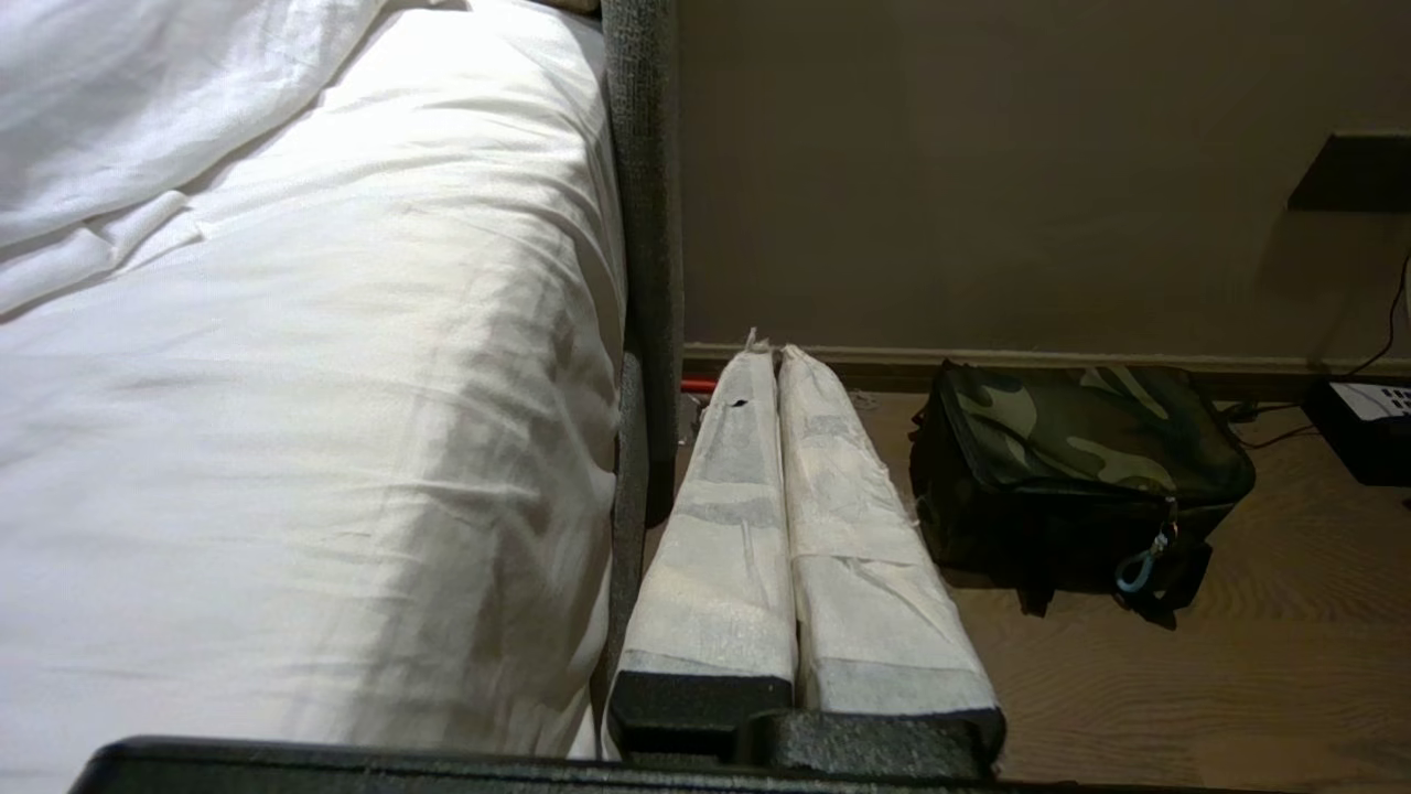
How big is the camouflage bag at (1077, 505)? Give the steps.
Physical span ≈ 26.2 cm
Edges: (1070, 589), (1090, 368)
Span in pixels = √((1090 - 1070)² + (589 - 368)²) = 222 px
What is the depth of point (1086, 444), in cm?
78.0
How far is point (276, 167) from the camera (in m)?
0.367
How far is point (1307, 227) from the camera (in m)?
0.871
